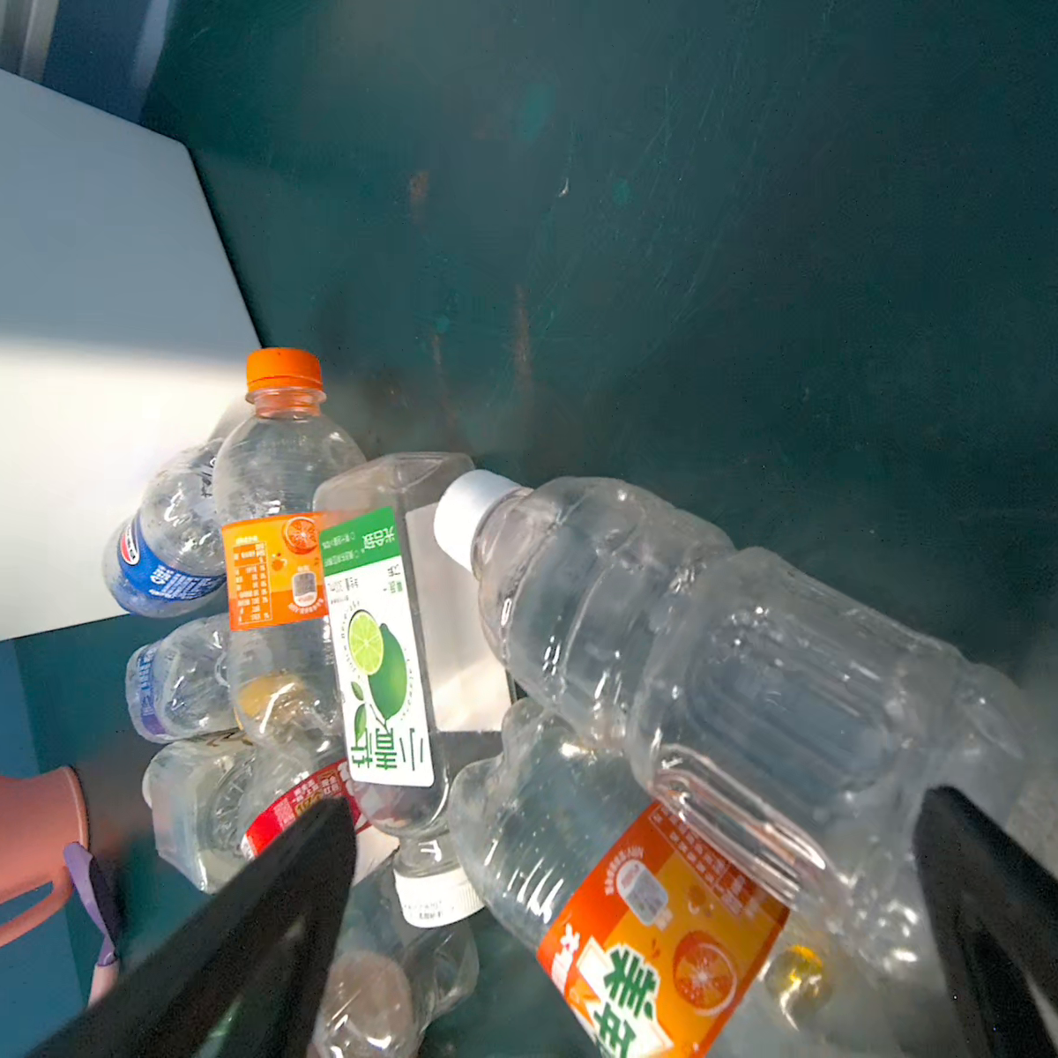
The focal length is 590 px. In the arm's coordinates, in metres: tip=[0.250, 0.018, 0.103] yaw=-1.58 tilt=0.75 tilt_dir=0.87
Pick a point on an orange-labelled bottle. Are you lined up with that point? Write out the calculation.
Orange-labelled bottle: pixel (645, 935)
Where the gripper would land if it went straight down: (696, 753)
Offset right in the image ≈ -0.016 m
Offset up in the image ≈ -0.045 m
Image right, in the arm's axes = (cos(yaw), sin(yaw)) = (cos(-1.58), sin(-1.58)) = (-0.009, -1.000)
Image up, in the arm's axes = (-sin(yaw), cos(yaw)) = (1.000, -0.009)
Move = offset right × image right + offset up × image up = -0.016 × (-0.009, -1.000) + (-0.045) × (1.000, -0.009) = (-0.045, 0.016) m
New position = tip + move = (0.250, 0.018) + (-0.045, 0.016) = (0.205, 0.034) m
Length of the move = √((-0.045)² + 0.016²) = 0.048 m
Lined up (within 0.02 m)? 0.048 ≥ 0.02, so no
